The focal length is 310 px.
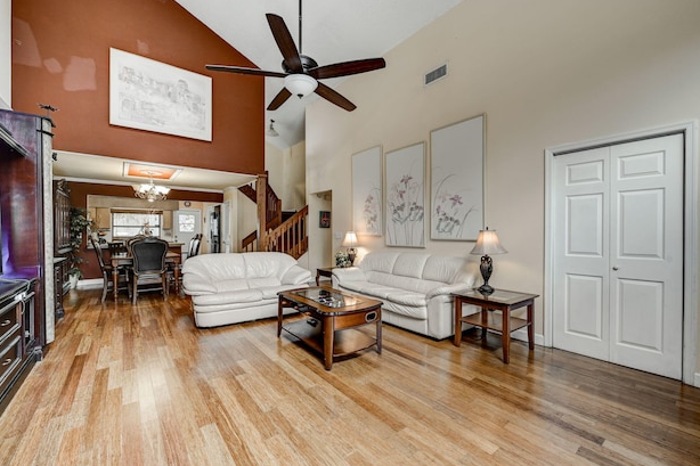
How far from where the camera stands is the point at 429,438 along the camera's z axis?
1814 mm

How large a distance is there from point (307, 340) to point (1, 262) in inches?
101

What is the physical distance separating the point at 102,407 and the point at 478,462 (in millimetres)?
2392

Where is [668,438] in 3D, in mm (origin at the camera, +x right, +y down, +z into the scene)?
(1848, 1192, 1839)

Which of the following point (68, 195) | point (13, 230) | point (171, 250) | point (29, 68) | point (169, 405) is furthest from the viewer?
point (171, 250)

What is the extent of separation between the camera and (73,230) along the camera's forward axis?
6.37 m

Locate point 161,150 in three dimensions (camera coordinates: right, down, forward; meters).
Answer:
(-3.18, -1.38, 5.22)

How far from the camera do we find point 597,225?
3.01 m

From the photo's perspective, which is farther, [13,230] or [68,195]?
[68,195]

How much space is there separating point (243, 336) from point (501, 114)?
3954mm

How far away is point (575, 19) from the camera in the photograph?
311 cm

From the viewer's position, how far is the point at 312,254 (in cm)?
704

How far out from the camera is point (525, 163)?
11.5 ft

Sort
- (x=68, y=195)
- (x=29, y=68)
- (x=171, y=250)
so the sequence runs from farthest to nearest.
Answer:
(x=171, y=250) > (x=68, y=195) > (x=29, y=68)

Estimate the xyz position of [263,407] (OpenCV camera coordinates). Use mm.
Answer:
(-588, 1190, 2109)

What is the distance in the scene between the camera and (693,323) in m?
2.48

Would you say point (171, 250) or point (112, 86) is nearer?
point (112, 86)

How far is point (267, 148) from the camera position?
31.1 feet

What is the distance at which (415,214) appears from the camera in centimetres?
480

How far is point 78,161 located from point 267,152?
4977 millimetres

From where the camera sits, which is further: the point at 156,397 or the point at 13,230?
the point at 13,230

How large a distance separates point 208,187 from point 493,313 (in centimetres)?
729

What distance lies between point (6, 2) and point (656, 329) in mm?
7782
